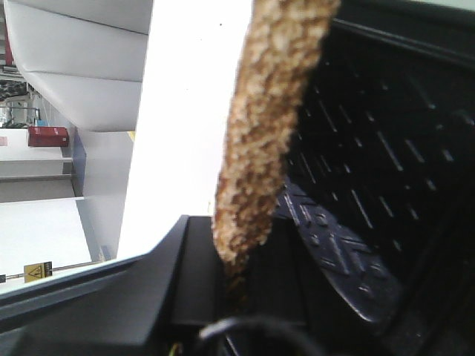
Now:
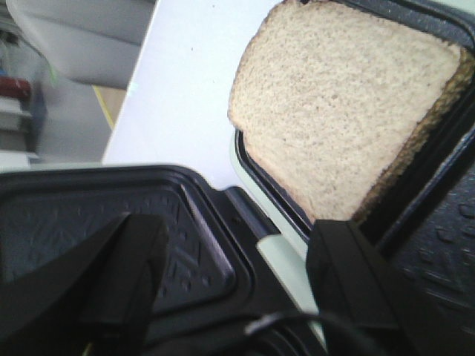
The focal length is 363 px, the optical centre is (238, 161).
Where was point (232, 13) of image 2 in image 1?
[220, 41]
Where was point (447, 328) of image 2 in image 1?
on the gripper
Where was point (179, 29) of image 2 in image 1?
[172, 66]
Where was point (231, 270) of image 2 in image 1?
out of view
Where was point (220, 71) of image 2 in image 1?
[217, 107]
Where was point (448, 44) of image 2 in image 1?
out of view
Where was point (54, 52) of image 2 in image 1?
[67, 105]
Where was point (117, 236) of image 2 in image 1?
on the gripper
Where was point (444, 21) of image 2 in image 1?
out of view
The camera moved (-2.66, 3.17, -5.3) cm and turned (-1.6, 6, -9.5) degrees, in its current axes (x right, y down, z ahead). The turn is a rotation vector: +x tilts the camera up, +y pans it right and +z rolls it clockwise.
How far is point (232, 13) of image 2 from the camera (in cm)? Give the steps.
Same point in image 1: (220, 41)
Lens distortion: small
With the camera's turn undone = (220, 41) rotated by (1.6, -6, 9.5) degrees = (203, 24)
Disparity in x = 203 - 232 = -29 px
Pixels from centre = 203 - 238 = -35 px
Depth = (focal length · move right - pixels from centre · move ahead) / disparity = (363 · (-2.66) - (-35) · (-5.3)) / (-29) = (-965.58 - 185.5) / (-29) = -1151.08 / (-29) = 39.7 cm
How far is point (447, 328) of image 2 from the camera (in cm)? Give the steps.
Same point in image 1: it moves with the camera, so can't triangulate
Estimated depth ≈ 6.9 cm
